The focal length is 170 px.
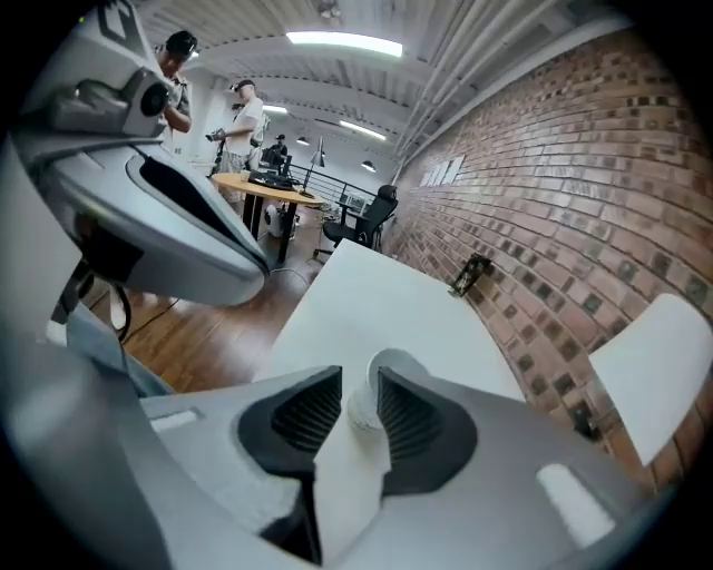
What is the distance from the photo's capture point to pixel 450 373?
11.48 inches

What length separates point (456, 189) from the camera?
3.741 ft

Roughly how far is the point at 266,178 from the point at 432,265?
1.455 meters

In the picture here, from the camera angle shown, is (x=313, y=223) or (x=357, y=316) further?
(x=313, y=223)

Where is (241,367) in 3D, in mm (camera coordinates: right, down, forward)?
(-697, 510, 828)

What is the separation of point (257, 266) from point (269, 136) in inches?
230.08

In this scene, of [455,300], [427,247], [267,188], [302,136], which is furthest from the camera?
[302,136]

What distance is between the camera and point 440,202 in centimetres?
136.0

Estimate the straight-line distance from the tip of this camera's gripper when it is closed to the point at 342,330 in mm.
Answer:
184

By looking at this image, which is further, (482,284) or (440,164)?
(440,164)

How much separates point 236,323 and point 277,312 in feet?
1.080

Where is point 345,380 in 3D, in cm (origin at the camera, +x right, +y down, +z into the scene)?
(-1.6, 13.4, 21.3)

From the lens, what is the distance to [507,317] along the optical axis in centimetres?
45.7

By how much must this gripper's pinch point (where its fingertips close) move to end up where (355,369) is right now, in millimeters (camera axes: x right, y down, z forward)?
(5, 75, 127)

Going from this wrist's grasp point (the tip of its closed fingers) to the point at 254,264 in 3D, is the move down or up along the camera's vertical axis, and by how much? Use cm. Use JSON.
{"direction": "up", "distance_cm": 6.2}

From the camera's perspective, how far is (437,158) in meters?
1.854

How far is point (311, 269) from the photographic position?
1.908m

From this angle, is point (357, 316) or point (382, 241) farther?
point (382, 241)

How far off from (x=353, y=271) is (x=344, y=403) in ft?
1.152

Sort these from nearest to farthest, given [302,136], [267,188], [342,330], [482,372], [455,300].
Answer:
[342,330] → [482,372] → [455,300] → [267,188] → [302,136]

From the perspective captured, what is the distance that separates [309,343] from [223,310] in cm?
124.4

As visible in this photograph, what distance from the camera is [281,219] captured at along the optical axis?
2.045 m

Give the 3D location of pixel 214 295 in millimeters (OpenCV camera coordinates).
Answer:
(-64, 6, 62)

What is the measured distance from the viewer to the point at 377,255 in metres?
0.668

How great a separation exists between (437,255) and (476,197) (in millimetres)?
464

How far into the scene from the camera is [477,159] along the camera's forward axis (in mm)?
917

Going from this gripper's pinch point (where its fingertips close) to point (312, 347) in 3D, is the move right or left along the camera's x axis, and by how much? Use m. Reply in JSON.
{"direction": "left", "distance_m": 0.060}
